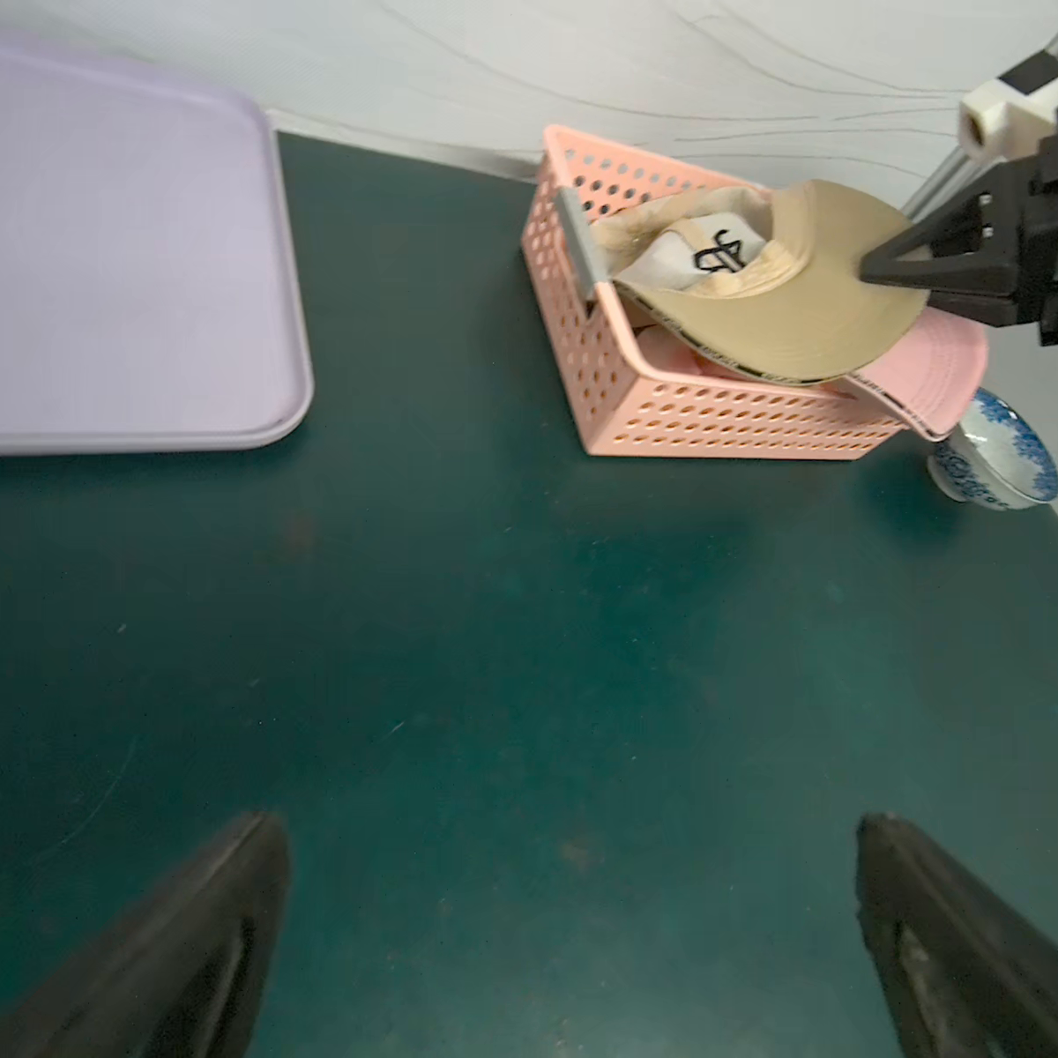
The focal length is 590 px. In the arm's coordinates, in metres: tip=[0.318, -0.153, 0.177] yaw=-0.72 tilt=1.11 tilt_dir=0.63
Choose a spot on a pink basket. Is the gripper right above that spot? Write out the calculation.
Pink basket: at (644, 409)
Where the gripper would land: (384, 901)
Gap right in the picture ≈ 0.098 m
Gap up in the picture ≈ 0.225 m
Picture right, in the arm's axes = (cos(yaw), sin(yaw)) = (cos(-0.72), sin(-0.72)) = (0.752, -0.659)
Picture up, in the arm's axes = (-sin(yaw), cos(yaw)) = (0.659, 0.752)
Move = gap right * picture right + gap up * picture up = 0.098 * (0.752, -0.659) + 0.225 * (0.659, 0.752) = (0.222, 0.105) m
Target = tip + move = (0.318, -0.153) + (0.222, 0.105) = (0.540, -0.048) m
Length of the move = sqrt(0.222^2 + 0.105^2) = 0.246 m
Lined up (within 0.02 m)? 0.246 >= 0.02, so no
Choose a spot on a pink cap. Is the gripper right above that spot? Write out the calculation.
Pink cap: at (927, 376)
Where the gripper would land: (384, 901)
Gap right in the picture ≈ 0.282 m
Gap up in the picture ≈ 0.274 m
Picture right, in the arm's axes = (cos(yaw), sin(yaw)) = (cos(-0.72), sin(-0.72)) = (0.752, -0.659)
Picture up, in the arm's axes = (-sin(yaw), cos(yaw)) = (0.659, 0.752)
Move = gap right * picture right + gap up * picture up = 0.282 * (0.752, -0.659) + 0.274 * (0.659, 0.752) = (0.393, 0.020) m
Target = tip + move = (0.318, -0.153) + (0.393, 0.020) = (0.711, -0.133) m
Length of the move = sqrt(0.393^2 + 0.020^2) = 0.394 m
Lined up (within 0.02 m)? 0.394 >= 0.02, so no
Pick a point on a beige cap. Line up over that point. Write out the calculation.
Beige cap: at (786, 321)
Where the gripper would land: (384, 901)
Gap right in the picture ≈ 0.155 m
Gap up in the picture ≈ 0.254 m
Picture right, in the arm's axes = (cos(yaw), sin(yaw)) = (cos(-0.72), sin(-0.72)) = (0.752, -0.659)
Picture up, in the arm's axes = (-sin(yaw), cos(yaw)) = (0.659, 0.752)
Move = gap right * picture right + gap up * picture up = 0.155 * (0.752, -0.659) + 0.254 * (0.659, 0.752) = (0.284, 0.089) m
Target = tip + move = (0.318, -0.153) + (0.284, 0.089) = (0.602, -0.064) m
Length of the move = sqrt(0.284^2 + 0.089^2) = 0.298 m
Lined up to begin with (within 0.02 m)? 0.298 >= 0.02, so no
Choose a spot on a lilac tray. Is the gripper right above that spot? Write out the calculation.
Lilac tray: at (16, 262)
Where the gripper would land: (384, 901)
Gap right in the picture ≈ -0.213 m
Gap up in the picture ≈ 0.236 m
Picture right, in the arm's axes = (cos(yaw), sin(yaw)) = (cos(-0.72), sin(-0.72)) = (0.752, -0.659)
Picture up, in the arm's axes = (-sin(yaw), cos(yaw)) = (0.659, 0.752)
Move = gap right * picture right + gap up * picture up = -0.213 * (0.752, -0.659) + 0.236 * (0.659, 0.752) = (-0.005, 0.318) m
Target = tip + move = (0.318, -0.153) + (-0.005, 0.318) = (0.313, 0.165) m
Length of the move = sqrt((-0.005)^2 + 0.318^2) = 0.318 m
Lined up (within 0.02 m)? 0.318 >= 0.02, so no
